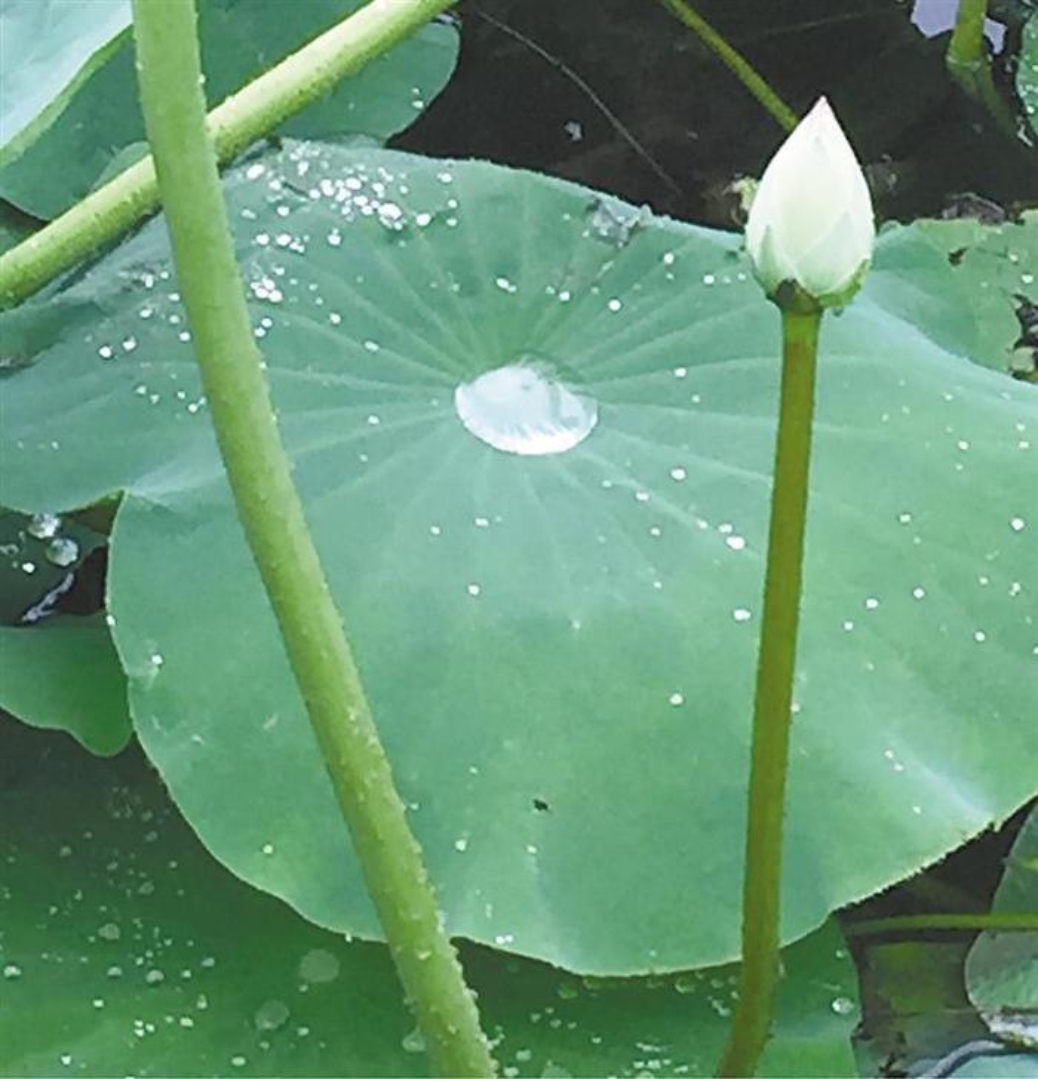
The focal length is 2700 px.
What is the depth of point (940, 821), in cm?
103.8
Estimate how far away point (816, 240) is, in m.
0.77
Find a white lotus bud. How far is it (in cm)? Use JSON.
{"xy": [811, 215], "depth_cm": 77.0}
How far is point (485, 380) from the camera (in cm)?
116.4
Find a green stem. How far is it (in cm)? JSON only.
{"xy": [773, 697], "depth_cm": 86.2}
